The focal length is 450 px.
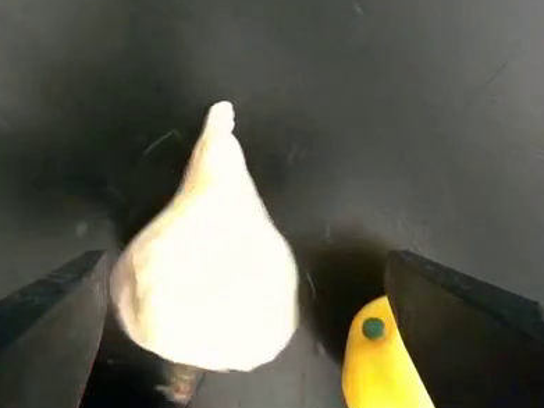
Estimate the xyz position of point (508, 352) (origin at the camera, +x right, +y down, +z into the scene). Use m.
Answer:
(0.036, 0.023, 0.075)

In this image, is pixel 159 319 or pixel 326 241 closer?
pixel 159 319

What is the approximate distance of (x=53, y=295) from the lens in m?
0.076

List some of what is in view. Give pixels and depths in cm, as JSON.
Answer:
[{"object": "white garlic bulb", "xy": [208, 263], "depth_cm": 12.2}]

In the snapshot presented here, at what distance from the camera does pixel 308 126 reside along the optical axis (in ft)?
0.476

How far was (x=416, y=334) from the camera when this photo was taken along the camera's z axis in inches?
3.90

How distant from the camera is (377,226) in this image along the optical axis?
0.160m

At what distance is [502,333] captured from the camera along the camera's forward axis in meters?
0.076

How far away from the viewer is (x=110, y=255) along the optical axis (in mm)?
139

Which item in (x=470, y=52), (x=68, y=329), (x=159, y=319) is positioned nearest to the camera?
(x=68, y=329)

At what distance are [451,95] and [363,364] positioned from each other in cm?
8.9

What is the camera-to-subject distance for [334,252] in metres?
0.159

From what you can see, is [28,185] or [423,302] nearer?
[423,302]

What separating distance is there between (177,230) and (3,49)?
0.070 m

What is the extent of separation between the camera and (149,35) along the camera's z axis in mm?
126

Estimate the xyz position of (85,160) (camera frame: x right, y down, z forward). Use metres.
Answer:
(-0.056, -0.013, 0.130)

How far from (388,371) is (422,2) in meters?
0.110

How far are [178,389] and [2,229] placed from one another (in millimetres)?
81
